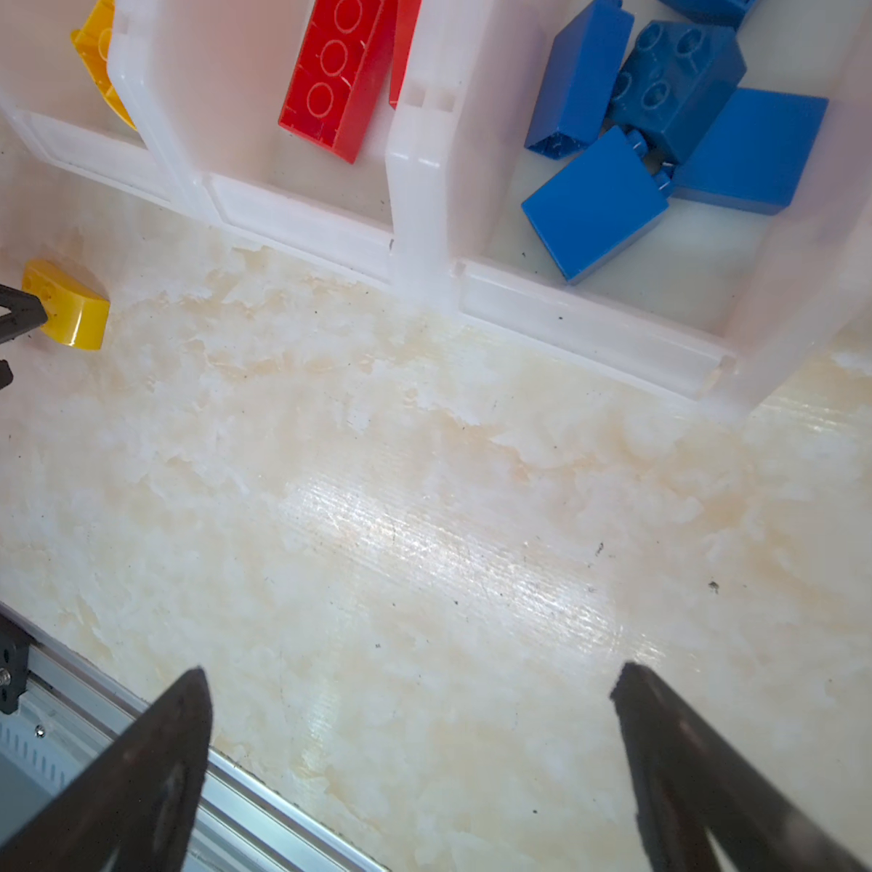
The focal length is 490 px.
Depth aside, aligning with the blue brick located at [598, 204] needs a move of 3 inches to the right and 3 inches up.
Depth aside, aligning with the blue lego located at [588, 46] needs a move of 2 inches to the right and 5 inches up.
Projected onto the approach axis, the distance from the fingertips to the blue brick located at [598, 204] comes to 5 inches.
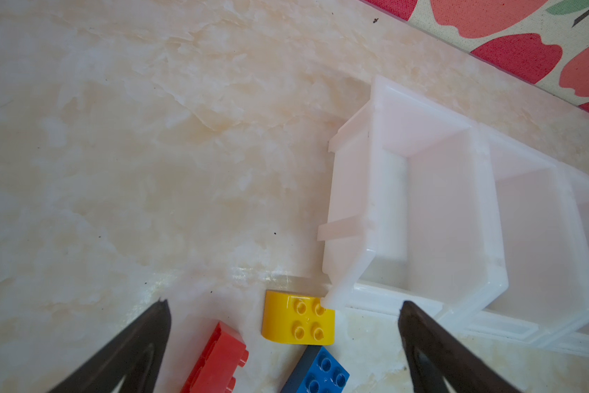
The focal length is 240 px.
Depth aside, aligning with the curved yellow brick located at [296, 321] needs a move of 0 inches to the right and 4 inches down.
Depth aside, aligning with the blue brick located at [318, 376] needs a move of 1 inch to the right and 5 inches down.
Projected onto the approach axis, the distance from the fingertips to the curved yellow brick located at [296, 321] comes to 2 inches.
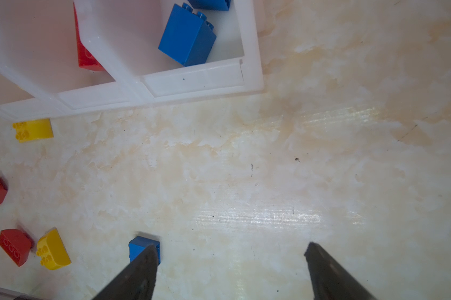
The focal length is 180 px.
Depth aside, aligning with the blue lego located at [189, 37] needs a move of 1 inch to the left and 4 inches up.
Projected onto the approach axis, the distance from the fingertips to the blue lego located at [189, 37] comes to 5 inches.
